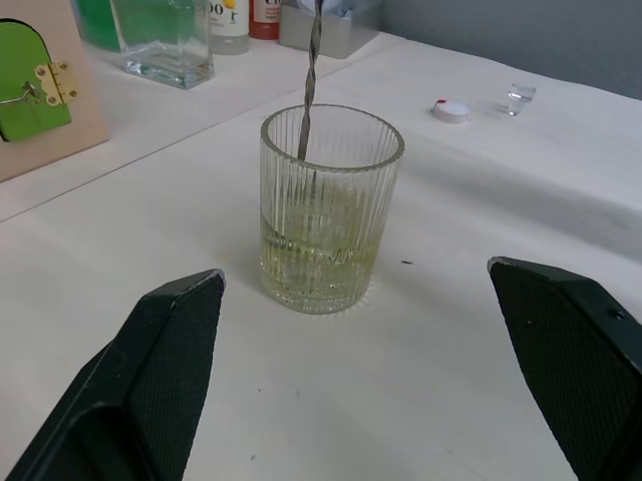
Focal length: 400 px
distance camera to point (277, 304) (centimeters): 22.6
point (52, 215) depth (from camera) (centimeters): 26.5
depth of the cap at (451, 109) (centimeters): 42.8
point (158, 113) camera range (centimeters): 38.2
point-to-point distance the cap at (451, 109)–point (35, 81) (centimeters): 37.5
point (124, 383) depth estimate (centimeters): 5.8
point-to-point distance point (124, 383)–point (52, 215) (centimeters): 25.9
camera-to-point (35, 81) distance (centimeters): 26.2
